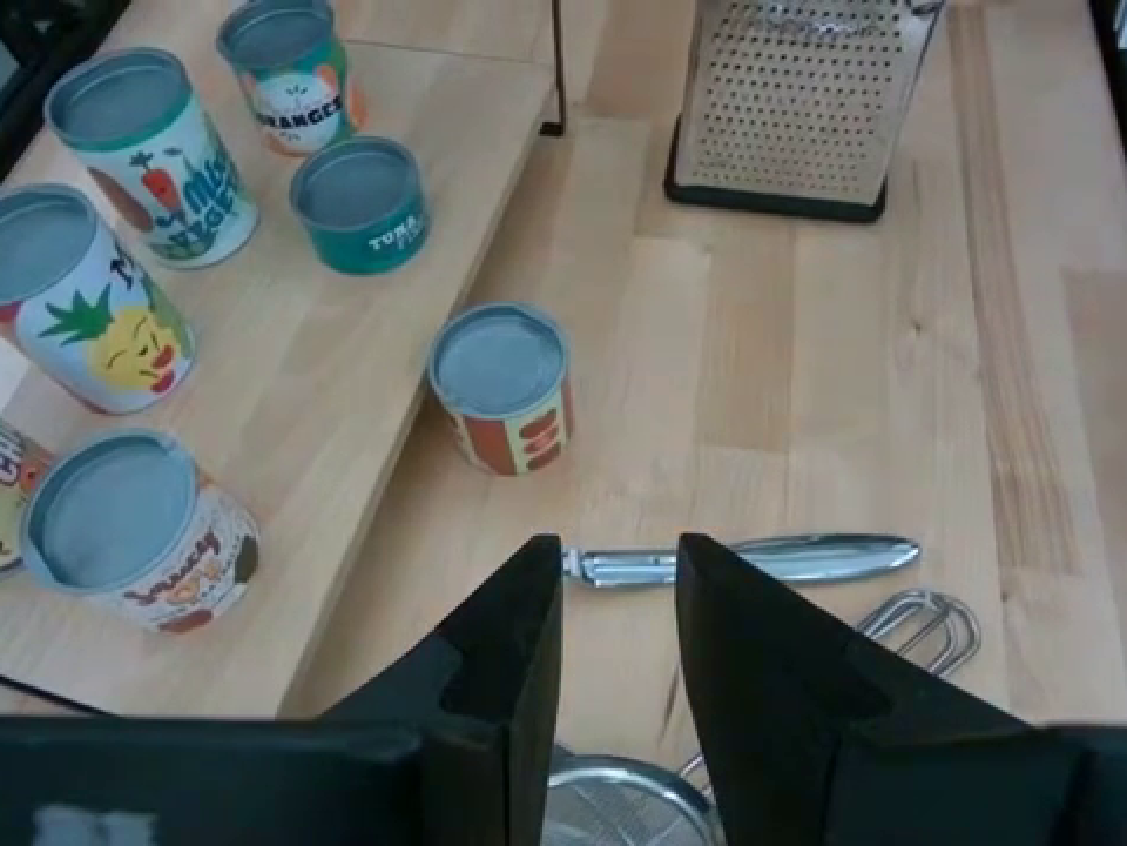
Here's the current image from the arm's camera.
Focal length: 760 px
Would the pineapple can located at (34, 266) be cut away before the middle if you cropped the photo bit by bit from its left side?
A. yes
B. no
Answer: A. yes
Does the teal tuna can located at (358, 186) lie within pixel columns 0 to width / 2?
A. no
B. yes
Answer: B. yes
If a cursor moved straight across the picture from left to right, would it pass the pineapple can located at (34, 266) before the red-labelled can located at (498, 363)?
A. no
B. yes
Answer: B. yes
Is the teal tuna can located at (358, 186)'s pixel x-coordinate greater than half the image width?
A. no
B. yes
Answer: A. no
